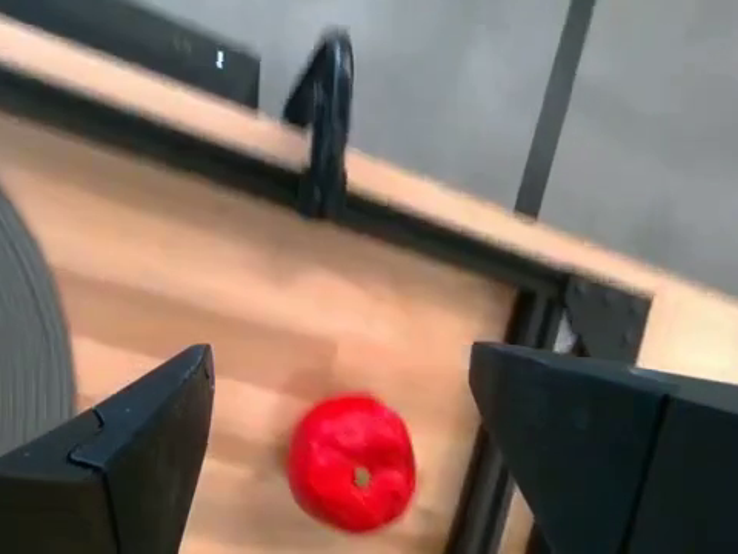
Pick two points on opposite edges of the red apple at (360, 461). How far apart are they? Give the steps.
Actual size ~ 6.0 cm
Edges: (289, 478), (410, 450)
Size in pixels = sqrt((410 - 289)**2 + (478 - 450)**2) = 124 px
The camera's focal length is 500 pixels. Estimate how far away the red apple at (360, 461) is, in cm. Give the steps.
Depth = focal length * actual size / size in pixels = 500 * 6.0 / 124 = 24.2 cm
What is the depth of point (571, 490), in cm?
7.5
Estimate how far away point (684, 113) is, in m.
1.420
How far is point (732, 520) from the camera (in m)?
0.051
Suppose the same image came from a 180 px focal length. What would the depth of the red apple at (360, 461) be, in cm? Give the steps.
Depth = focal length * actual size / size in pixels = 180 * 6.0 / 124 = 8.7 cm
